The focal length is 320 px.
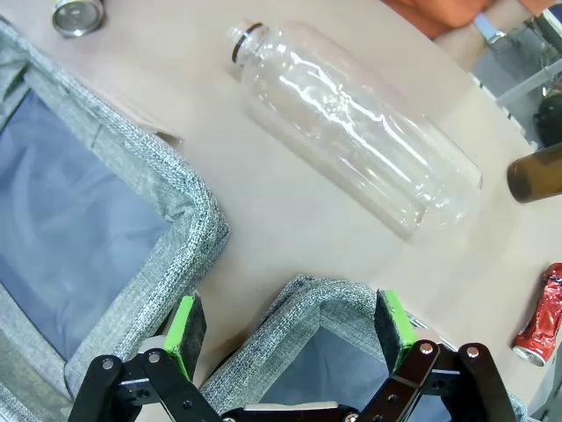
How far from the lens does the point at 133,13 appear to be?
0.876 ft

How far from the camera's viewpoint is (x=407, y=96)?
0.983 feet

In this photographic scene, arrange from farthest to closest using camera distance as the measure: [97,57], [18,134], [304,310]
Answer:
[97,57] → [18,134] → [304,310]

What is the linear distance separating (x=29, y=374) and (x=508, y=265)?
49.0 cm

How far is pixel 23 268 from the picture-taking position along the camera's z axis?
21.7cm

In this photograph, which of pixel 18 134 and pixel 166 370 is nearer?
pixel 166 370

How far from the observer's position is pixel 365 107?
21.9 centimetres

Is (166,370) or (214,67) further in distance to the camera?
(214,67)

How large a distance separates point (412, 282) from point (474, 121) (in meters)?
0.204

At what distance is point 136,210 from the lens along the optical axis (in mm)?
239

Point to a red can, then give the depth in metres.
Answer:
(540, 326), 0.267 metres

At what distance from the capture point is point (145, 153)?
0.516ft

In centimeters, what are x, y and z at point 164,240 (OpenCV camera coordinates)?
(-9.1, 1.8, 23.5)

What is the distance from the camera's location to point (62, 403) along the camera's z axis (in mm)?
183

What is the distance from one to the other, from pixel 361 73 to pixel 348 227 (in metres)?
0.129

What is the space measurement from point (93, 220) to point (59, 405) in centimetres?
16.1

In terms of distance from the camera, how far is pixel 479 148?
308mm

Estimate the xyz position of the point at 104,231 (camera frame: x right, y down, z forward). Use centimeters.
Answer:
(-14.6, 1.2, 23.5)
